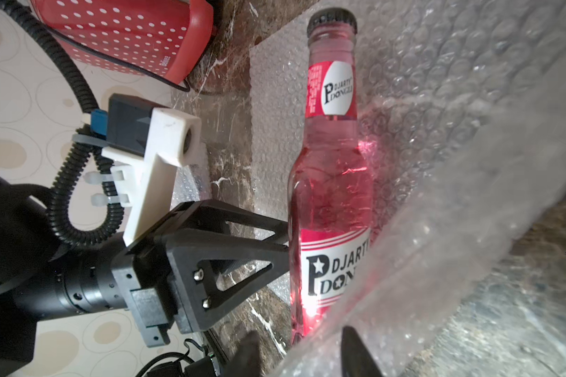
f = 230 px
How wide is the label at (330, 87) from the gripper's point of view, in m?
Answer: 0.024 m.
